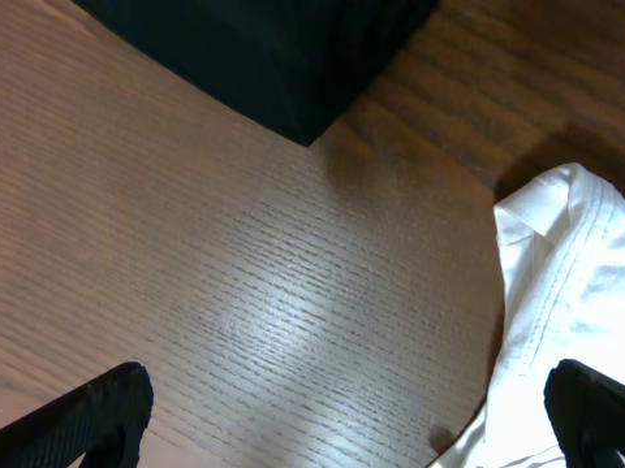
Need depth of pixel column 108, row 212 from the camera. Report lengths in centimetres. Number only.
21.1

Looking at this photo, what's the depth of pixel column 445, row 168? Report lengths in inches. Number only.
7.1

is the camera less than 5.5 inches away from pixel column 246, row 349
no

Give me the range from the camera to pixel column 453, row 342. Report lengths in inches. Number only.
7.6

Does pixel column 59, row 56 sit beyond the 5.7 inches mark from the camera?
yes

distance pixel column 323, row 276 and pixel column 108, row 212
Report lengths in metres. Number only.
0.108

